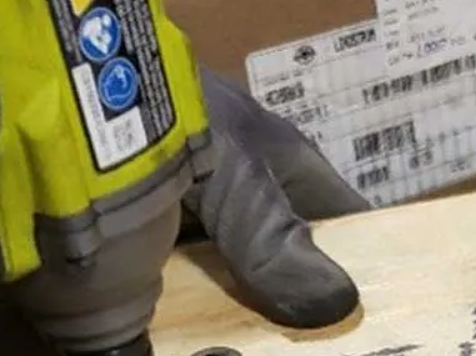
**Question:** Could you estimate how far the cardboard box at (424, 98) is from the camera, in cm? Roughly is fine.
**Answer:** 97 cm

